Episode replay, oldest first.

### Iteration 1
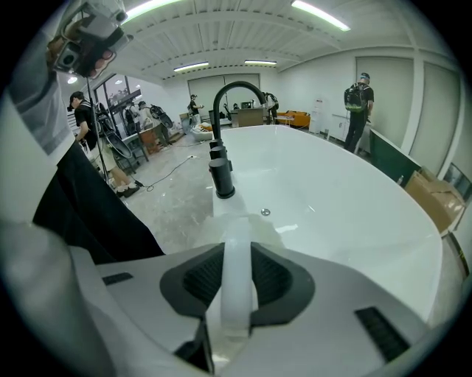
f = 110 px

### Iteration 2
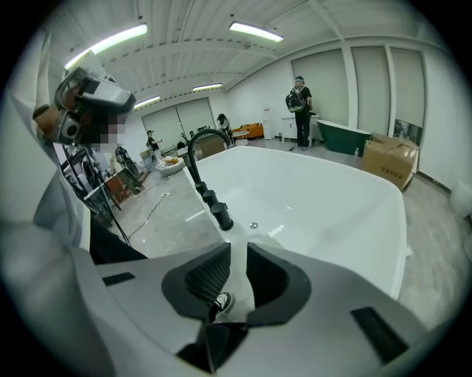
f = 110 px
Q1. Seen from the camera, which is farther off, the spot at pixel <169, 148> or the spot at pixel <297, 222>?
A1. The spot at pixel <169, 148>

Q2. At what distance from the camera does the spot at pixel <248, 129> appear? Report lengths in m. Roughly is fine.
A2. 4.34 meters

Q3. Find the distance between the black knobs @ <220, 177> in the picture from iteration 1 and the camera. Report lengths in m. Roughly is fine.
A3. 0.24 meters

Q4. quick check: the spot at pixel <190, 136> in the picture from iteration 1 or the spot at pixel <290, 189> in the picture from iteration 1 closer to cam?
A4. The spot at pixel <290, 189> in the picture from iteration 1

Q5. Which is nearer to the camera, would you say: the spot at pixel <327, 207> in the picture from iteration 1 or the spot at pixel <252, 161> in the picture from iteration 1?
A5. The spot at pixel <327, 207> in the picture from iteration 1

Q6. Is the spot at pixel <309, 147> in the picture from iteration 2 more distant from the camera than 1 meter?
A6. Yes

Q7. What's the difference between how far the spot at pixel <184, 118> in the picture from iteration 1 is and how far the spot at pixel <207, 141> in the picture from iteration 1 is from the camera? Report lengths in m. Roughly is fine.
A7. 1.07 meters

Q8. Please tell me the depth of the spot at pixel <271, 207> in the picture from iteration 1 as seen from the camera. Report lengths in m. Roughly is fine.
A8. 0.82 meters

